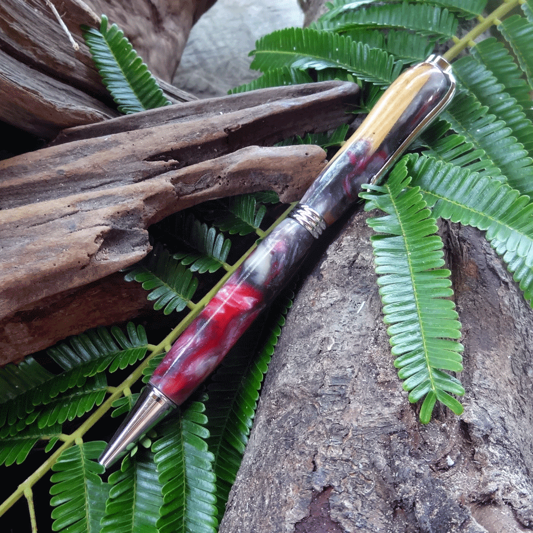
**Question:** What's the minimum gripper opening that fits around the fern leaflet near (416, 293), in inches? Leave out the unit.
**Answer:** 0.6

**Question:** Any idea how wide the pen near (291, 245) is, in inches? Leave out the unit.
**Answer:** 0.4

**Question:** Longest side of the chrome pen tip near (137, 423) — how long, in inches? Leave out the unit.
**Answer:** 0.9

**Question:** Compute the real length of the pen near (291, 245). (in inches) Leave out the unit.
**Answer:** 5.3

